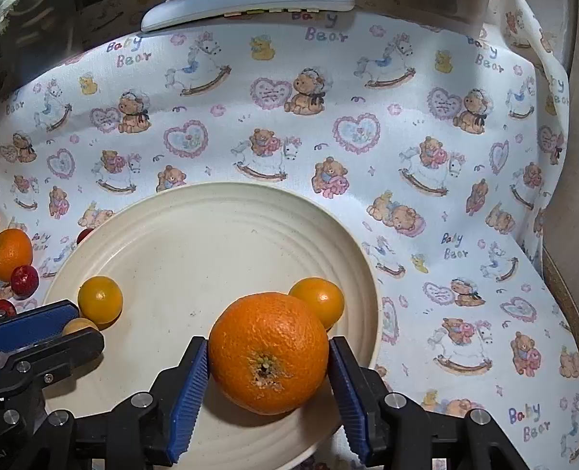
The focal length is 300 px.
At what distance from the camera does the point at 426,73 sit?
0.180 metres

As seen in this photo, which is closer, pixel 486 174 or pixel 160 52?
pixel 160 52

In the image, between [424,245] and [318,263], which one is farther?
[424,245]

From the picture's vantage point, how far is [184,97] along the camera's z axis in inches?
7.49

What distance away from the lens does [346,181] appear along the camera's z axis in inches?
9.29

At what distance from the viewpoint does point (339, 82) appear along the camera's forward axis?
0.621ft

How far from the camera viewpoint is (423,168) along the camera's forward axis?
0.211m

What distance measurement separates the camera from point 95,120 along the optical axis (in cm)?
19.0

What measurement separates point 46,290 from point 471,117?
1.191 ft

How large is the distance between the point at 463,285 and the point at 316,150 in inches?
6.34

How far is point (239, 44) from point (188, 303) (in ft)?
0.557

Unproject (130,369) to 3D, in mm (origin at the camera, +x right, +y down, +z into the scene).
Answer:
(-84, 70, 129)

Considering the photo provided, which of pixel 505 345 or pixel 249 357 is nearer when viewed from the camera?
pixel 249 357

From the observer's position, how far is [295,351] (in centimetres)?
9.7

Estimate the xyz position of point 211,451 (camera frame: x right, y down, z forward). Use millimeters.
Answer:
(-33, 94, 101)

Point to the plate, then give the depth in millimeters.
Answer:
(193, 236), 197 millimeters

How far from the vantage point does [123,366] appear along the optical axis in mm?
130

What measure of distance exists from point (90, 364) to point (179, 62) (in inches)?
7.93
